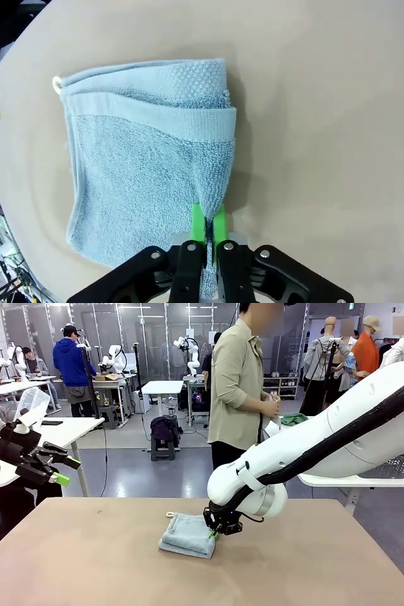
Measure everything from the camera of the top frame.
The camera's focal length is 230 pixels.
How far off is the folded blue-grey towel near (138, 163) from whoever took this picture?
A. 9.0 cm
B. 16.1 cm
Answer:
B
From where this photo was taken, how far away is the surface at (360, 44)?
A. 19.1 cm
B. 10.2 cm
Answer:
B
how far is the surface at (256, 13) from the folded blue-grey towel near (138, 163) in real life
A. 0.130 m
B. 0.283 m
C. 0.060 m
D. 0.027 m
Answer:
A
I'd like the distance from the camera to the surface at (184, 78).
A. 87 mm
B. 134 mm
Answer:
B
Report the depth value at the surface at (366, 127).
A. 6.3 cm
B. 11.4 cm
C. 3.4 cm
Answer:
B
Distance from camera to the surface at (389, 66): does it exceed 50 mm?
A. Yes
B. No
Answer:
A
